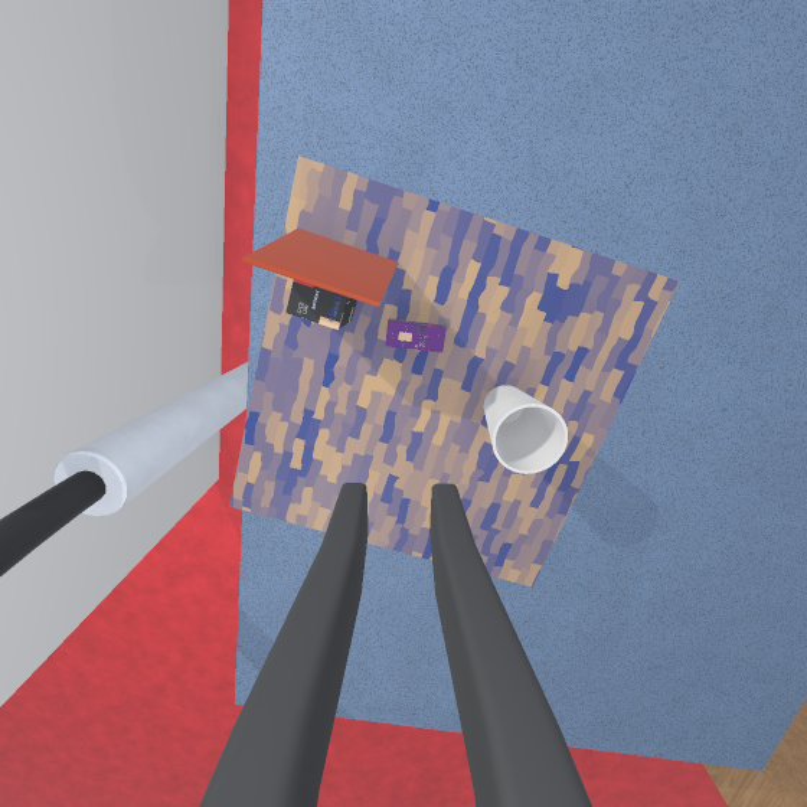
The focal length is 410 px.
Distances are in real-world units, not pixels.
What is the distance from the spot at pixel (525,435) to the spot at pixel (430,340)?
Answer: 14.7 cm
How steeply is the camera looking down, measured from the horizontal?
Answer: 73°
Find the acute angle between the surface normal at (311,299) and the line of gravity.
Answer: 0°
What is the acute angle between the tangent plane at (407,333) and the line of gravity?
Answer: 90°
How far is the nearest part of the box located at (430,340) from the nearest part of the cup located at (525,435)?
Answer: 7.4 cm
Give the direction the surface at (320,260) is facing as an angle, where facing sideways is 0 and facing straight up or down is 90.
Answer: 16°
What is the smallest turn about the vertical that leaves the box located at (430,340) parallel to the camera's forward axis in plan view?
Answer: 87°
